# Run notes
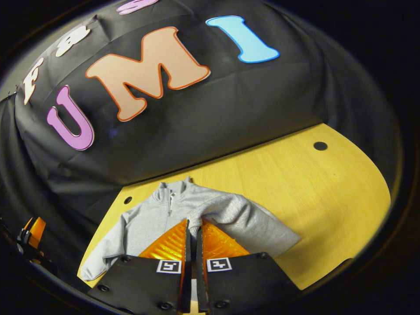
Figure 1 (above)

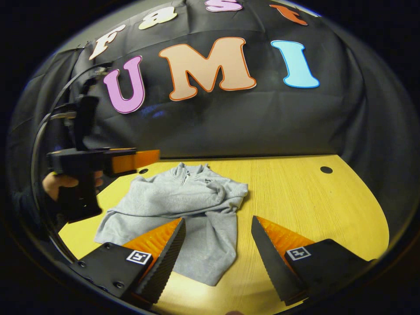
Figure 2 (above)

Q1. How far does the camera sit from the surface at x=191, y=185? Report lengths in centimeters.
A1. 46.3 cm.

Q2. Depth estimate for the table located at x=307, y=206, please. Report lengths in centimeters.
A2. 29.4 cm.

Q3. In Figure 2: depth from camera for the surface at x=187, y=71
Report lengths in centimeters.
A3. 46.1 cm.

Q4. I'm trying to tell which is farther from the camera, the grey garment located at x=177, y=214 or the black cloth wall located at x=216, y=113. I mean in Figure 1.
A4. The black cloth wall.

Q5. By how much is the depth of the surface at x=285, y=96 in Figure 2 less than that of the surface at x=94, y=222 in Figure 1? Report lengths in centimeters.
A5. 17.2 cm.

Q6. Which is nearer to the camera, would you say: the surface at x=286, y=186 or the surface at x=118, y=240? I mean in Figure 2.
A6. The surface at x=118, y=240.

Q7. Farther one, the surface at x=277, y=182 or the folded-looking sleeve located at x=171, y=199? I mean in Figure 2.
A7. The surface at x=277, y=182.

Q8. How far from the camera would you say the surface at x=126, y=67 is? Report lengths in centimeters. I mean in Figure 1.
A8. 31.6 cm.

